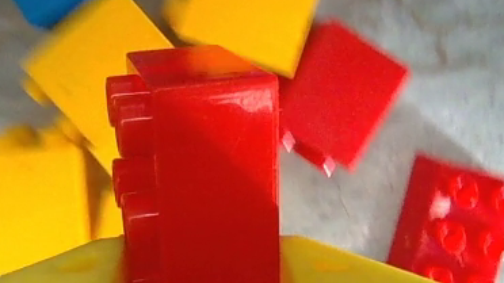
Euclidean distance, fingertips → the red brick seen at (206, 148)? 1.1in.
